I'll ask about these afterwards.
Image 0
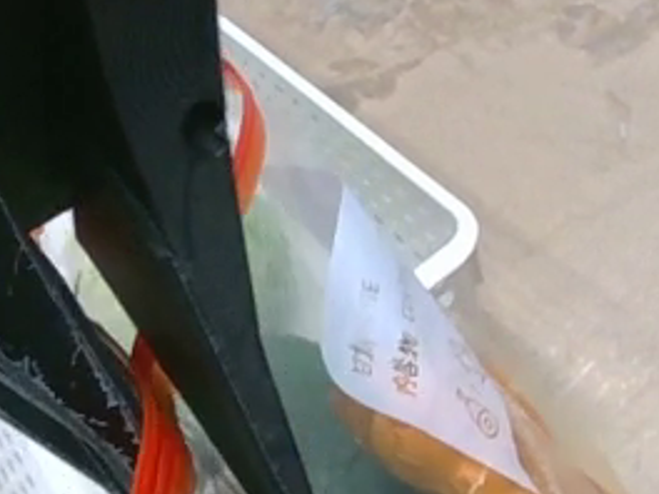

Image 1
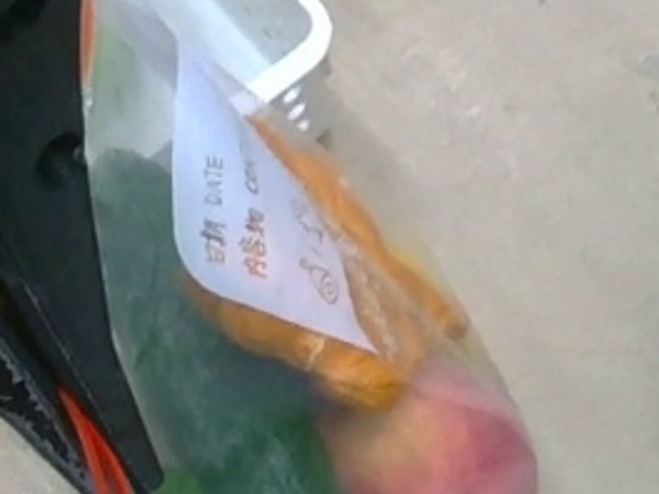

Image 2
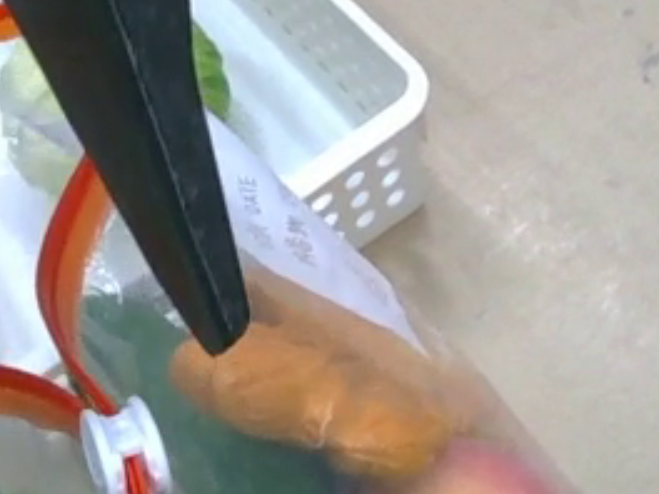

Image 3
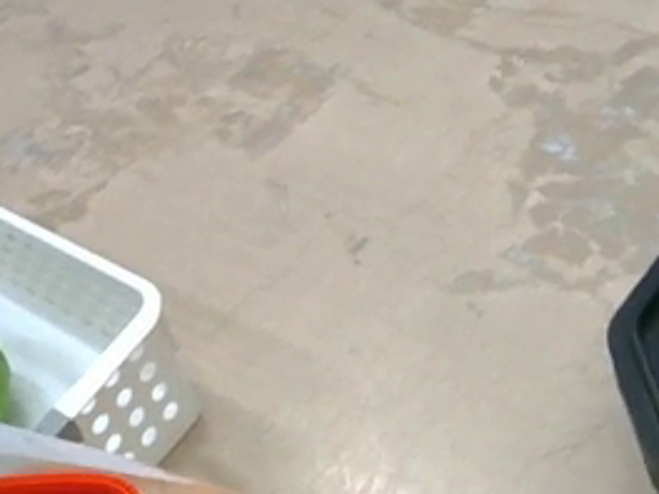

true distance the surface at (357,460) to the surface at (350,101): 231mm
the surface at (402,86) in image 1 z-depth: 472mm
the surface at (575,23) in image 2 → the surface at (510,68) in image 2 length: 35mm
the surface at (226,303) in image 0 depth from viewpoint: 171mm
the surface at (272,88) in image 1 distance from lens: 385mm
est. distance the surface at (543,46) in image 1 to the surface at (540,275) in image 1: 102mm
